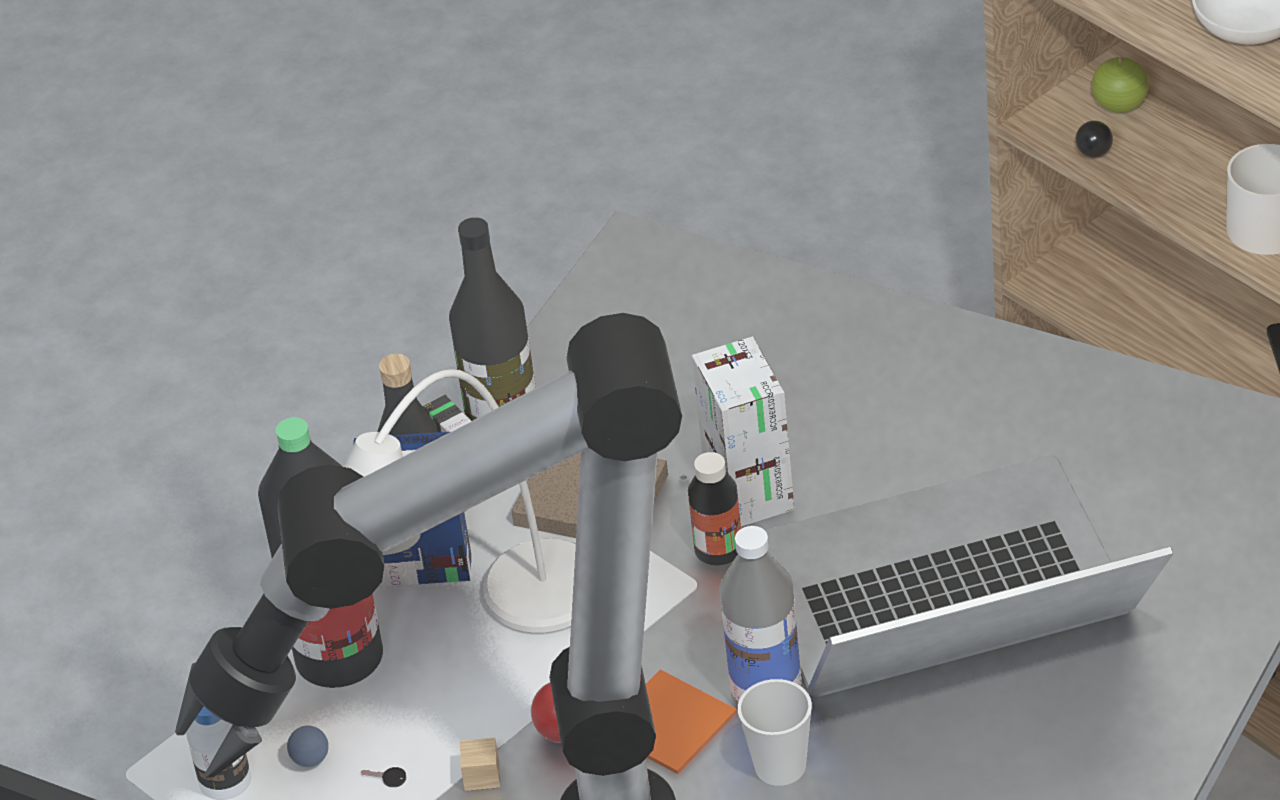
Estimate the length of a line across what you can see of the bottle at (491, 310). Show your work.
Physical size: about 7.4 cm
Edges: (449, 318), (522, 305)
Size in the image = sqrt((522 - 449)^2 + (318 - 305)^2) = 74 px
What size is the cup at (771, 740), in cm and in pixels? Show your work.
Physical size: about 9.8 cm
Edges: (767, 782), (777, 679)
Size in the image = sqrt((777 - 767)^2 + (782 - 679)^2) = 103 px
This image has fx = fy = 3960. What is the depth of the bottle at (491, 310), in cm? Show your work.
Distance = focal length * physical size / size in the image = 3960 * 7.4 / 74 = 396.0 cm
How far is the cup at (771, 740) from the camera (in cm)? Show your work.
Distance = focal length * physical size / size in the image = 3960 * 9.8 / 103 = 376.8 cm
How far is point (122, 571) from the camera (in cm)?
520.5
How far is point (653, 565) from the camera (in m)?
3.943
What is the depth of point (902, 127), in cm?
571.6
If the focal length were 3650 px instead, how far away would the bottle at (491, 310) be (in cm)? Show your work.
Distance = focal length * physical size / size in the image = 3650 * 7.4 / 74 = 365.0 cm
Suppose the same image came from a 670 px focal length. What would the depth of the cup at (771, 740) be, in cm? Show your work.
Distance = focal length * physical size / size in the image = 670 * 9.8 / 103 = 63.7 cm
